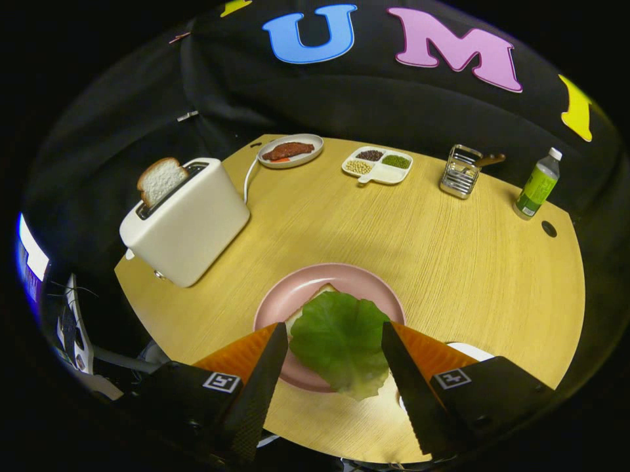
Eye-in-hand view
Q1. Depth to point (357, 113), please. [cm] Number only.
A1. 55.7

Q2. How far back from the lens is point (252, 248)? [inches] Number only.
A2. 15.0

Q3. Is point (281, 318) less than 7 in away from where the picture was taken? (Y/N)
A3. N

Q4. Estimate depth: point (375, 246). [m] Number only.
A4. 0.336

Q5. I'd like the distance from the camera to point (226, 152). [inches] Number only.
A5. 38.8

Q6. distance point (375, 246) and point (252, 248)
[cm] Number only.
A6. 21.5

